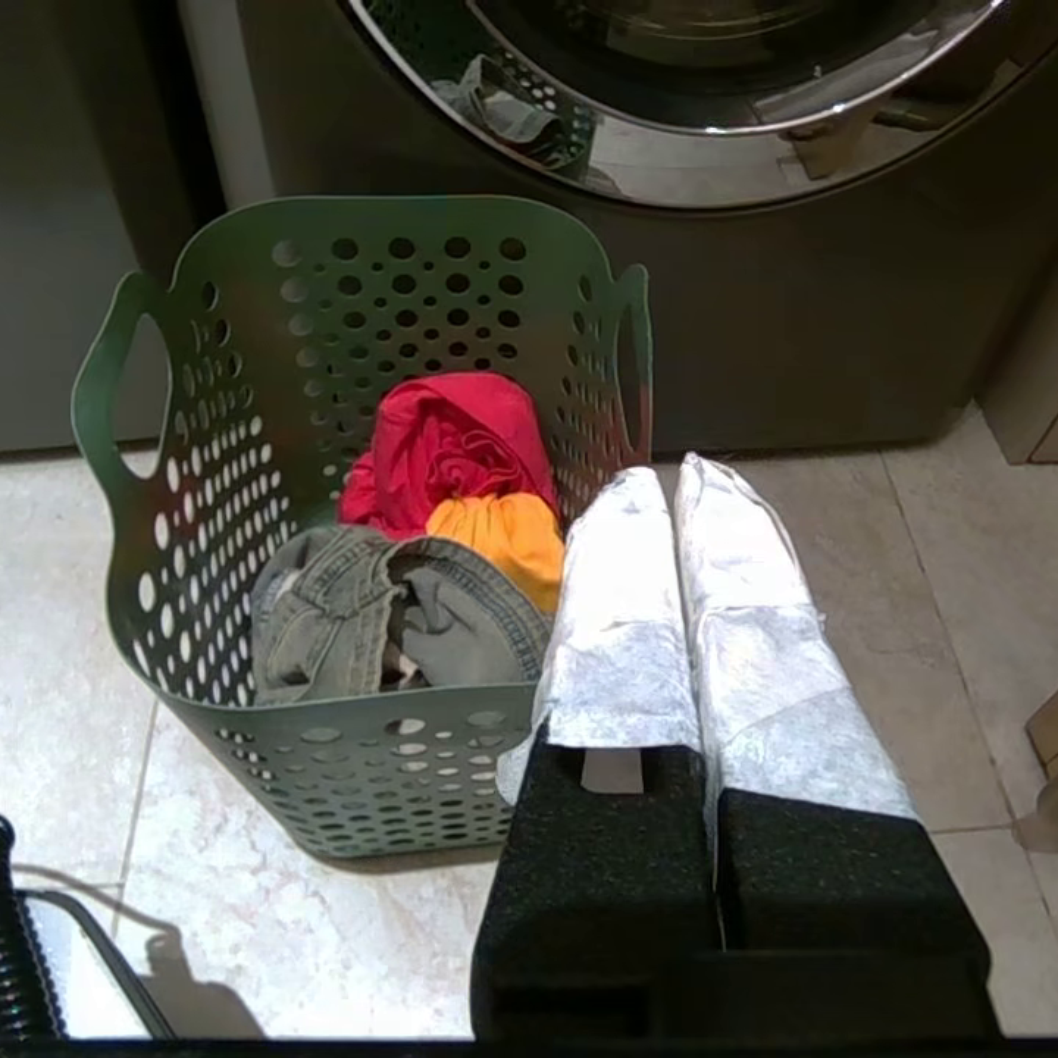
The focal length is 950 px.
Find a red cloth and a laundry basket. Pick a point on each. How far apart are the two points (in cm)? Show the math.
Red cloth: at (453, 428), depth ≈ 76.3 cm
Laundry basket: at (343, 296), depth ≈ 72.0 cm
Gap in the image plane ≈ 12.4 cm
Depth gap = 76.3 − 72.0 = 4.3 cm
Distance = √(gap in the image plane² + depth gap²) = √(12.4² + 4.3²) = 13.1 cm
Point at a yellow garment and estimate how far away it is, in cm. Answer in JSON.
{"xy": [500, 526], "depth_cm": 75.0}
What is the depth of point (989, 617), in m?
0.89
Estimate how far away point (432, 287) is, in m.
0.73
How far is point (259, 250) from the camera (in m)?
0.67
